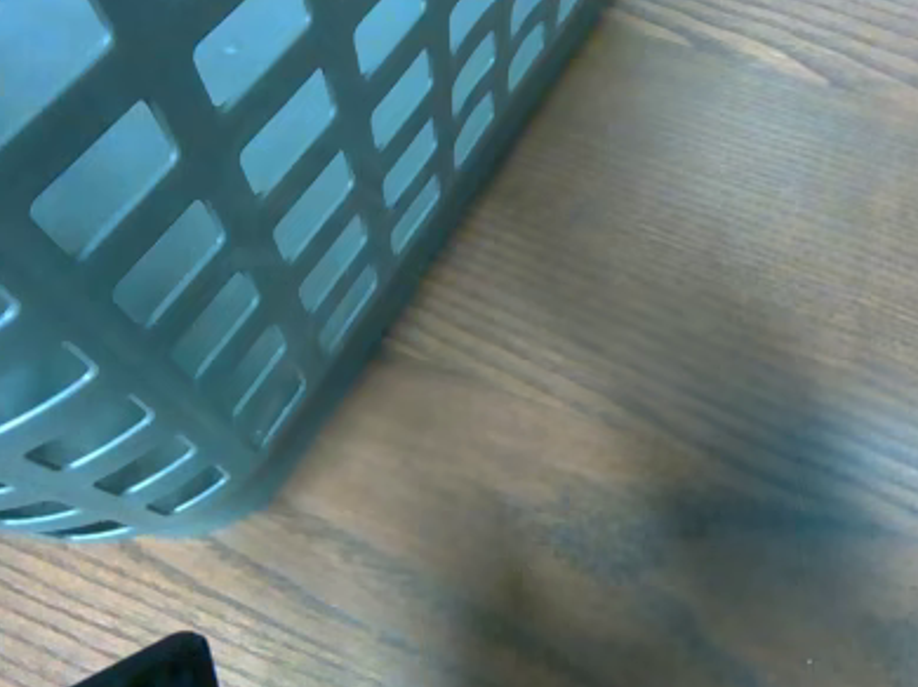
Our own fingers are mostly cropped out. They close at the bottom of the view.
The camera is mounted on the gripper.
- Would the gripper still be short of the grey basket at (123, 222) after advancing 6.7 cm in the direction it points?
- No
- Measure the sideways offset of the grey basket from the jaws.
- Left by 6.8 cm
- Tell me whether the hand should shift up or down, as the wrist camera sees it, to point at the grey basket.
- Up
